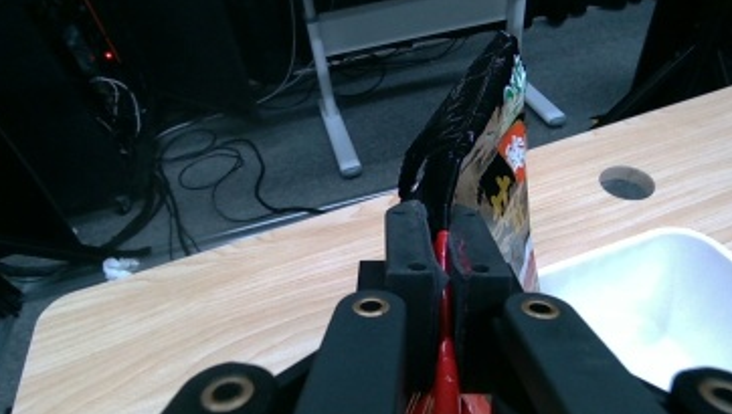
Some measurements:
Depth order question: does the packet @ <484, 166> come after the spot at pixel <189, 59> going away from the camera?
nope

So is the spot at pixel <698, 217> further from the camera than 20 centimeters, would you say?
yep

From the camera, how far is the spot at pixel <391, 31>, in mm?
roughly 1569 millimeters

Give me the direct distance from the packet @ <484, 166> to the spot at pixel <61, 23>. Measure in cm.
roughly 175.6 centimeters

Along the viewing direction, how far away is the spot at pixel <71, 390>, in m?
roughly 0.335 meters

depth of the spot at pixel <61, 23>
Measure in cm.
roughly 145.2 centimeters

